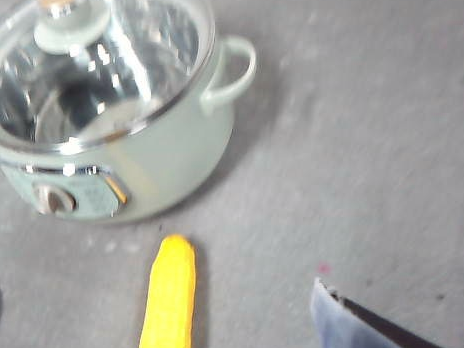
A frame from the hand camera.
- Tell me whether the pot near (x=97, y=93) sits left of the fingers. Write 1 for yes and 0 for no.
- 1
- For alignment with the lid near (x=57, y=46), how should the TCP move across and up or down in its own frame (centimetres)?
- left by 9.3cm, up by 6.1cm
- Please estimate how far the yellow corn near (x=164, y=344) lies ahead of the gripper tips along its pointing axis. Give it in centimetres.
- 17.8cm
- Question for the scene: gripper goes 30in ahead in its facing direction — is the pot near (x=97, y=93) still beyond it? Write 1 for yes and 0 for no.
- 0
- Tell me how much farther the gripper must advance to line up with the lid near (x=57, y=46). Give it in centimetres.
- 29.5cm
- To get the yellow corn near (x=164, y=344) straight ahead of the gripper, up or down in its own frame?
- down
